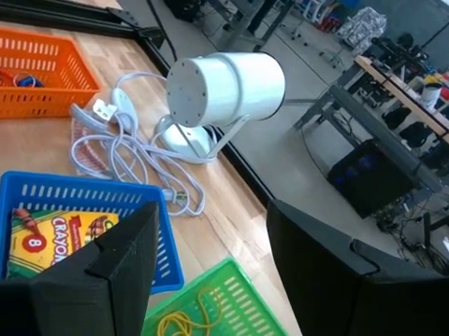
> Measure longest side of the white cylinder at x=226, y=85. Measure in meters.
Roughly 0.171 m
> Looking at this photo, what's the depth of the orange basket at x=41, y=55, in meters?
Roughly 0.419 m
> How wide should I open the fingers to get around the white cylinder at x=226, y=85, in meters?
Roughly 0.094 m
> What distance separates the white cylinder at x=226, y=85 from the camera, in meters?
Roughly 0.387 m
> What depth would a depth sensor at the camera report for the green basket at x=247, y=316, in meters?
Roughly 0.318 m
